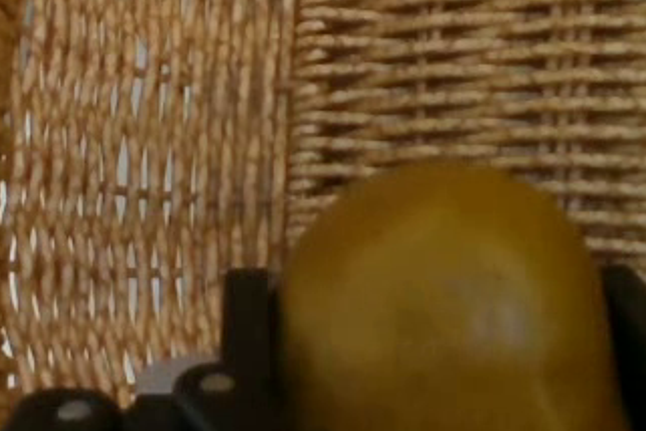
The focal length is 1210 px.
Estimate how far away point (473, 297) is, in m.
0.152
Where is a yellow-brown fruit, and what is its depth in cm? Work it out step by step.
Position in the image: (447, 335)
Edges: (288, 390), (607, 321)
Apparent span = √((607 − 288)² + (390 − 321)²) = 326 px
True span ≈ 4.2 cm
Depth = focal length × true span ÷ apparent span = 1210 × 4.2 ÷ 326 = 15.6 cm
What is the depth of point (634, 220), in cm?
21.5
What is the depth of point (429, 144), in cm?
23.2
